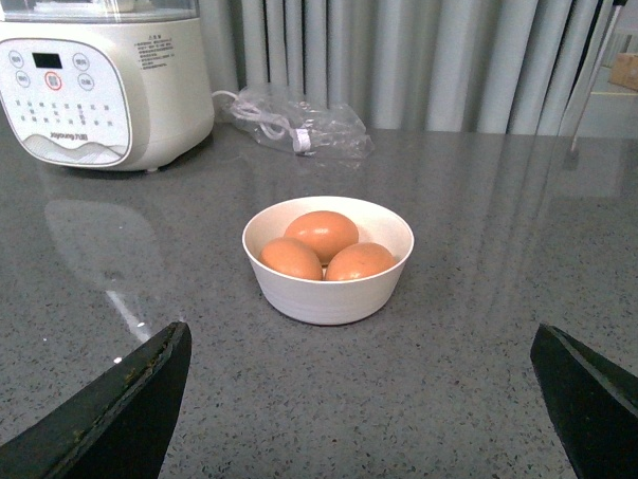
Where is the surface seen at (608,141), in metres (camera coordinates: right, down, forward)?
(0.454, -0.154, 0.653)

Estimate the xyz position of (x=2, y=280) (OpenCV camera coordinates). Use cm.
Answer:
(-24.7, 3.2, 32.7)

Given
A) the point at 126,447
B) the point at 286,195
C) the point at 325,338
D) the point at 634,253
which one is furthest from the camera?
the point at 286,195

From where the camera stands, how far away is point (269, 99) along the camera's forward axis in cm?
63.3

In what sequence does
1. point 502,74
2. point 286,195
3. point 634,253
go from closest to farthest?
point 634,253, point 286,195, point 502,74

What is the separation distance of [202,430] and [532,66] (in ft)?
2.214

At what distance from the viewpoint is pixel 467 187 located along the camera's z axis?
1.614 ft

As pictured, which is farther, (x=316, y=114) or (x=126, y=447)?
(x=316, y=114)

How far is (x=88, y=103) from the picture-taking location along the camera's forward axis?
17.37 inches

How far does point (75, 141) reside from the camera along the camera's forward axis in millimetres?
466

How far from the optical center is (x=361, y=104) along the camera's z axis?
71.5 cm

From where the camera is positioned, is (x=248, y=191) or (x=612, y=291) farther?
(x=248, y=191)

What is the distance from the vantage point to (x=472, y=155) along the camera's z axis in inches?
23.21

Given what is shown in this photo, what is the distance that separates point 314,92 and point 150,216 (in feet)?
1.250

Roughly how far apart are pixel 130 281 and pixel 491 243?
30.9cm

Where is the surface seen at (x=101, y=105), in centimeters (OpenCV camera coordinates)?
(-22.9, -14.1, 44.1)

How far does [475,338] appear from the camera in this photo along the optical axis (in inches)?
10.78

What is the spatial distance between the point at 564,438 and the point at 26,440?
0.101m

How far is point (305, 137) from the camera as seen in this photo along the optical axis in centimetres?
57.4

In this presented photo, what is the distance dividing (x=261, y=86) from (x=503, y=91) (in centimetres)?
38.0

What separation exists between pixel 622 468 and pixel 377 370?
181 mm

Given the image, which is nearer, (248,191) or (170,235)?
(170,235)

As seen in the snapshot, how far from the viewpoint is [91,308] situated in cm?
29.8
